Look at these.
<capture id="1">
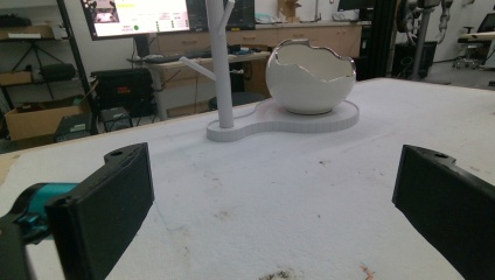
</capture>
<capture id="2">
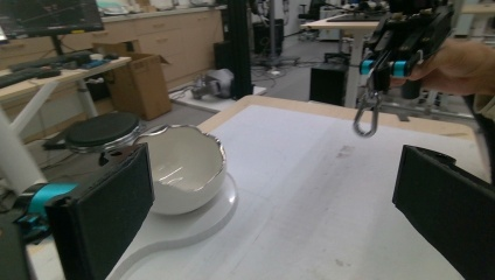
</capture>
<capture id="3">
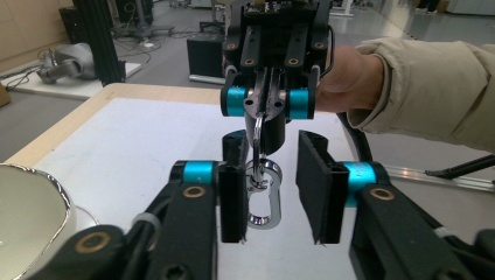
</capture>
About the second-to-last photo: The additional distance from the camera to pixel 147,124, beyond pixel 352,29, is 0.39 meters.
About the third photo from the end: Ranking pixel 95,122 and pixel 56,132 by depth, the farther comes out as pixel 95,122.
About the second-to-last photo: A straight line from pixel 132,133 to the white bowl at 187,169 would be 0.81 meters long.
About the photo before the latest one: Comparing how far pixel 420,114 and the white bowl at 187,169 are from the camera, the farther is pixel 420,114.
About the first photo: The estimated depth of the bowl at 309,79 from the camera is 0.34 meters.
